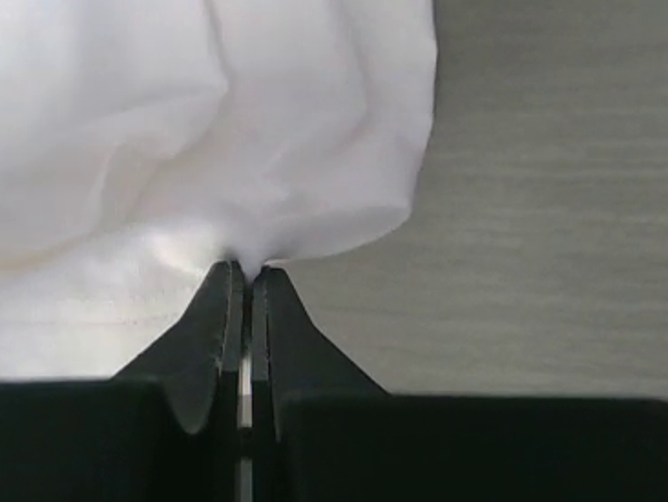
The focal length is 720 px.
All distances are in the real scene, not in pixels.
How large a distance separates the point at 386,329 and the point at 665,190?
0.118 m

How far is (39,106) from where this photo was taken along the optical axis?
0.300m

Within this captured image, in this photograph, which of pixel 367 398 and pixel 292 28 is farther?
pixel 292 28

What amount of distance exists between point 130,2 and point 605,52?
0.573 ft

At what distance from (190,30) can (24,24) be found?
8.0cm

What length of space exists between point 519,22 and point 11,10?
20.6cm

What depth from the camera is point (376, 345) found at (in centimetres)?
31.0

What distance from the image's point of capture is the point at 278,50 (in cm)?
26.4

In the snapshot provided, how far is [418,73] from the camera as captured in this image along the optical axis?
253mm

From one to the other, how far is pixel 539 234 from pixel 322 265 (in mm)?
86

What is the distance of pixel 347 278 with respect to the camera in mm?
300

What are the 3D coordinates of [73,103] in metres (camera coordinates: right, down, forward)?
(-0.112, -0.063, 0.294)

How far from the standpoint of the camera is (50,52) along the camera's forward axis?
0.290 meters

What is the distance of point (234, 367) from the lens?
0.093 meters

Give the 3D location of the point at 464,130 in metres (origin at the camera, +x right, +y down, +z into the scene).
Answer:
(0.047, -0.044, 0.261)

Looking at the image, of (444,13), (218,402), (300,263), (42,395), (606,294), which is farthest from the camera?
(300,263)

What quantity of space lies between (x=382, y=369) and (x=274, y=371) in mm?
227

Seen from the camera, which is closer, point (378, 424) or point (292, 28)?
point (378, 424)

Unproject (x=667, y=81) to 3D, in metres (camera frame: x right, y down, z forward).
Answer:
(0.107, -0.055, 0.236)

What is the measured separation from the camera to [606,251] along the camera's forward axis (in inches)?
10.47

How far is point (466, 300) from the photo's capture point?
0.950ft

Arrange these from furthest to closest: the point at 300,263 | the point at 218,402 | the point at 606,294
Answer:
the point at 300,263, the point at 606,294, the point at 218,402

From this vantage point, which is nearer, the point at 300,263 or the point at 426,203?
the point at 426,203
